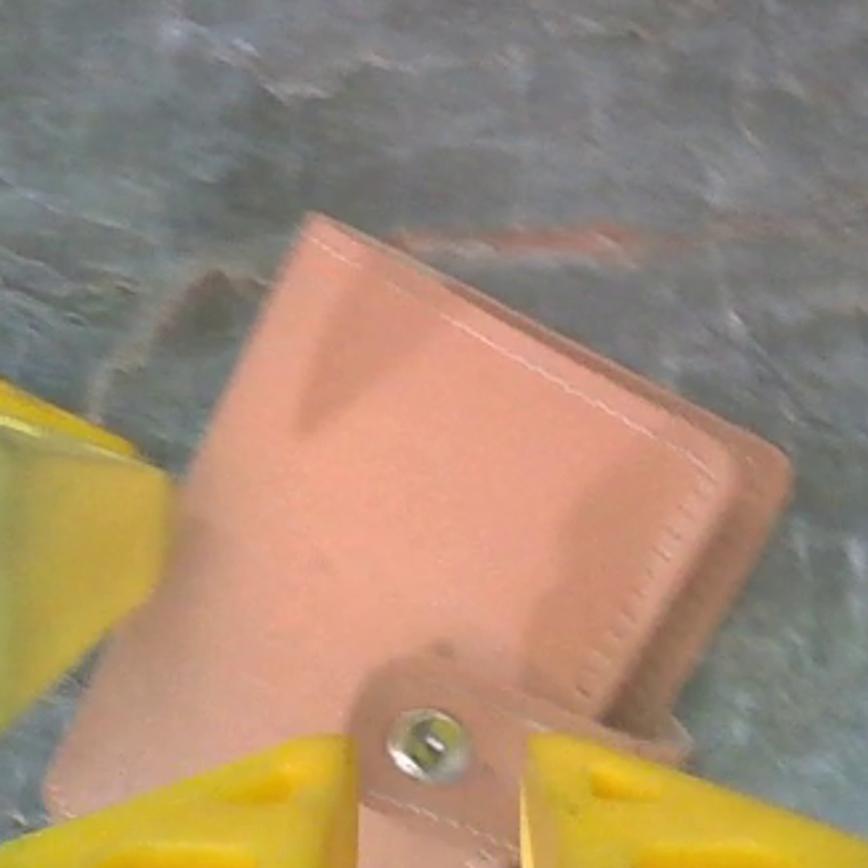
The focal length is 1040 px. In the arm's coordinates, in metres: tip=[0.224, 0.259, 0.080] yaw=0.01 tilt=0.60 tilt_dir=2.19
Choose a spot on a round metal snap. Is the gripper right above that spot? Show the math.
Round metal snap: pixel (431, 741)
Where the gripper would land: (563, 675)
Error right in the picture ≈ -0.017 m
Error up in the picture ≈ -0.010 m
Picture right, in the arm's axes = (cos(yaw), sin(yaw)) = (cos(0.01), sin(0.01)) = (1.000, 0.010)
Picture up, in the arm's axes = (-sin(yaw), cos(yaw)) = (-0.010, 1.000)
Move = error right × picture right + error up × picture up = -0.017 × (1.000, 0.010) + (-0.010) × (-0.010, 1.000) = (-0.017, -0.010) m
Target = tip + move = (0.224, 0.259) + (-0.017, -0.010) = (0.207, 0.249) m
Length of the move = √((-0.017)² + (-0.010)²) = 0.01972 m
Lined up (within 0.02 m)? 0.01972 < 0.02, so yes
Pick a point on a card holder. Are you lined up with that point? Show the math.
Card holder: pixel (460, 537)
Where the gripper would land: (563, 675)
Error right in the picture ≈ -0.015 m
Error up in the picture ≈ 0.017 m
Picture right, in the arm's axes = (cos(yaw), sin(yaw)) = (cos(0.01), sin(0.01)) = (1.000, 0.010)
Picture up, in the arm's axes = (-sin(yaw), cos(yaw)) = (-0.010, 1.000)
Move = error right × picture right + error up × picture up = -0.015 × (1.000, 0.010) + 0.017 × (-0.010, 1.000) = (-0.015, 0.017) m
Target = tip + move = (0.224, 0.259) + (-0.015, 0.017) = (0.209, 0.276) m
Length of the move = √((-0.015)² + 0.017²) = 0.023 m
Lined up (within 0.02 m)? 0.023 ≥ 0.02, so no
